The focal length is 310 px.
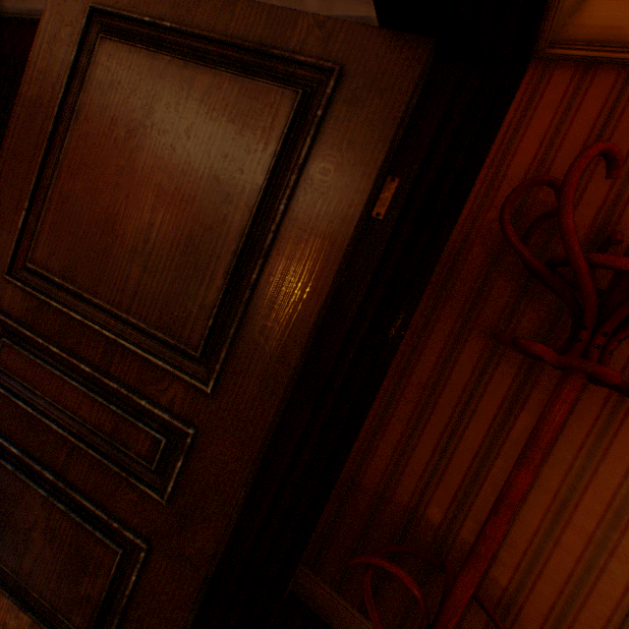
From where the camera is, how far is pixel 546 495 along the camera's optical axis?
1.34 meters

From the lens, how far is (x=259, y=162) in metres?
0.84

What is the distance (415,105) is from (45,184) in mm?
1174

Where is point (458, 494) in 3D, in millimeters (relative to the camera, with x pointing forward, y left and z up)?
(1469, -672, -842)

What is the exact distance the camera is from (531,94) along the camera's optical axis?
1464mm

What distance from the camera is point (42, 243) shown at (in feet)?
3.37

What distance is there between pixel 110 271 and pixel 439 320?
1.39 meters

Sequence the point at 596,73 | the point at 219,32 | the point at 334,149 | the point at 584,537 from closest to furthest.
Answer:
the point at 334,149 → the point at 219,32 → the point at 584,537 → the point at 596,73

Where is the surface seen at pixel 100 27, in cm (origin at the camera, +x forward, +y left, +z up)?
(99, 67, 90)

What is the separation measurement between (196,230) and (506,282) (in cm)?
135

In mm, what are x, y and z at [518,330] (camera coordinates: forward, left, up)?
(1420, -921, -73)

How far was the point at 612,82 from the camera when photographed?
1347mm

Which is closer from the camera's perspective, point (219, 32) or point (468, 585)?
point (219, 32)

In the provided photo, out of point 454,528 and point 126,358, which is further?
point 454,528

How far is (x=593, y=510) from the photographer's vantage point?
4.18ft

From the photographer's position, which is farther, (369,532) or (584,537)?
(369,532)

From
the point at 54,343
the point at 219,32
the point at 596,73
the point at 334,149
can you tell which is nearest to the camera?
the point at 334,149

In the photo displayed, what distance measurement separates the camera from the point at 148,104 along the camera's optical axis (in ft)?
3.04

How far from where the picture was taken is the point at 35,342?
1.05m

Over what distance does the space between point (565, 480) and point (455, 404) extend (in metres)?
0.50

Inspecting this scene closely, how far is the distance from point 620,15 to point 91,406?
97.8 inches

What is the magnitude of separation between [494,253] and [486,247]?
45mm

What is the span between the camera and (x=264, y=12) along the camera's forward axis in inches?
33.3
